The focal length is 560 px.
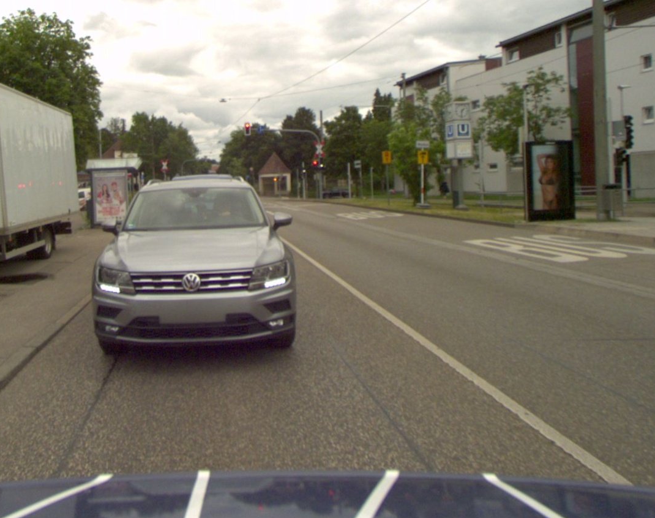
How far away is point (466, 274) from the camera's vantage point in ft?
34.8

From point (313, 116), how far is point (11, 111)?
70551 millimetres

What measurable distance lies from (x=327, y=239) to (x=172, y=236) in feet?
33.6

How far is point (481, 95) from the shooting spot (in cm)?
4578

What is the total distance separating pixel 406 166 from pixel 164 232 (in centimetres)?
2225

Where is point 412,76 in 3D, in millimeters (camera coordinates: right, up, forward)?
(7313, 16986, 53163)

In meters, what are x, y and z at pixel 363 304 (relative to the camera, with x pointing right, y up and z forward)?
(0.38, -0.59, 8.01)

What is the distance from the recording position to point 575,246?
13854mm

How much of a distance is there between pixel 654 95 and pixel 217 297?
34.1 metres

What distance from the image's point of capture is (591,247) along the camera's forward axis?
45.4 feet

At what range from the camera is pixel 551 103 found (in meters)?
38.7

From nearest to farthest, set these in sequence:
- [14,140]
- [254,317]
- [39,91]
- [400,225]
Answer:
[254,317]
[14,140]
[400,225]
[39,91]

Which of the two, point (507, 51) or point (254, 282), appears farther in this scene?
point (507, 51)

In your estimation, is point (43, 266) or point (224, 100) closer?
point (43, 266)

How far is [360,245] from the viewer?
1522 centimetres

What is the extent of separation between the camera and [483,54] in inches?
1922

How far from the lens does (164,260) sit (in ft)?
15.7

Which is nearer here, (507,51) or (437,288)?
(437,288)

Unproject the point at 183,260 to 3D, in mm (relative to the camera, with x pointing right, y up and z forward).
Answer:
(-1285, -18, 4738)

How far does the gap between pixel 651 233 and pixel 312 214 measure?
1717 centimetres

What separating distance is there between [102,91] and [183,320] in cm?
4869

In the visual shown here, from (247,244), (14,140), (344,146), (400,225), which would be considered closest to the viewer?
(247,244)

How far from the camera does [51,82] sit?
39.1 meters
